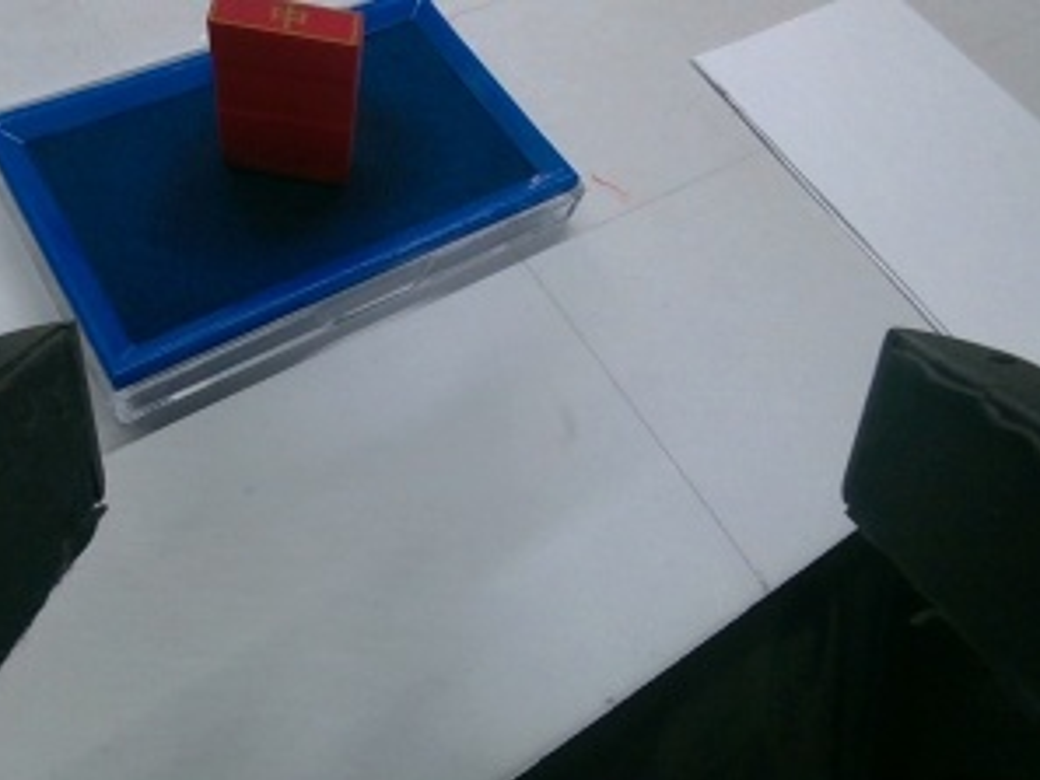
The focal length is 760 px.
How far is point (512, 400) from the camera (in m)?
0.20
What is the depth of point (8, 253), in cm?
19.1
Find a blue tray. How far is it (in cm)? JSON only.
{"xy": [187, 229], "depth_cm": 18.6}
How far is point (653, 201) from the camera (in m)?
0.23
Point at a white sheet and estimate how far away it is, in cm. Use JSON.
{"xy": [943, 180], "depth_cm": 25.2}
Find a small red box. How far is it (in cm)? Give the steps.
Location: (281, 85)
Edges: (218, 92), (358, 92)
Apparent span = 358 - 218 = 140 px
Physical span ≈ 3.3 cm
Distance = focal length · physical span / apparent span = 760 · 3.3 / 140 = 17.9 cm
